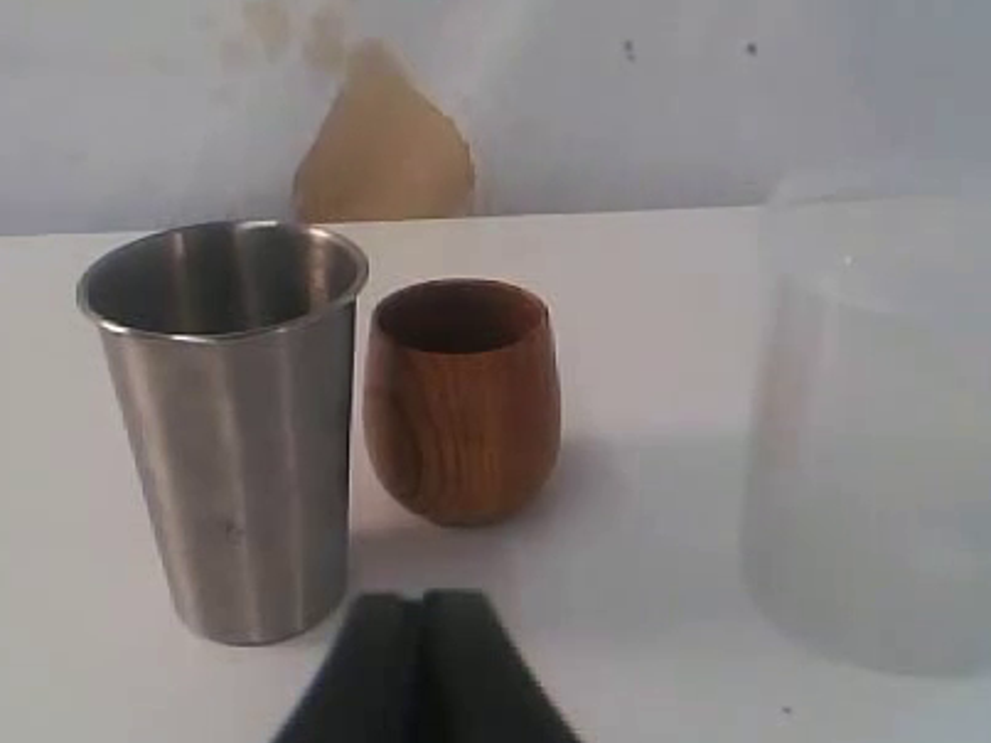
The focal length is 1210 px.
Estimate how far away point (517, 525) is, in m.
0.464
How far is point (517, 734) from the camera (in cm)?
8.8
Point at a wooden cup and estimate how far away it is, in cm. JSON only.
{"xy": [461, 365], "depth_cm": 42.2}
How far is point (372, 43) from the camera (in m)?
0.704
